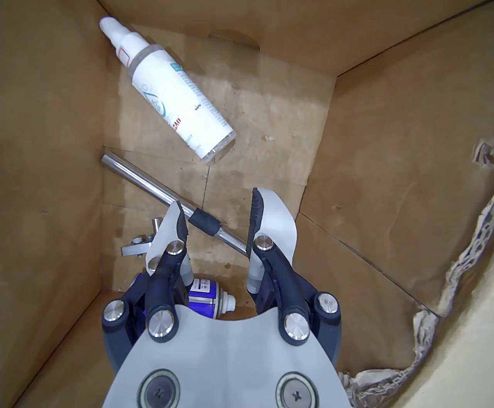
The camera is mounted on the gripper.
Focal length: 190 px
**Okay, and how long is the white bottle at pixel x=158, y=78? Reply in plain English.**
Judging from the image, the white bottle at pixel x=158, y=78 is about 14.3 cm long.

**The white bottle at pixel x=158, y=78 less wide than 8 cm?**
yes

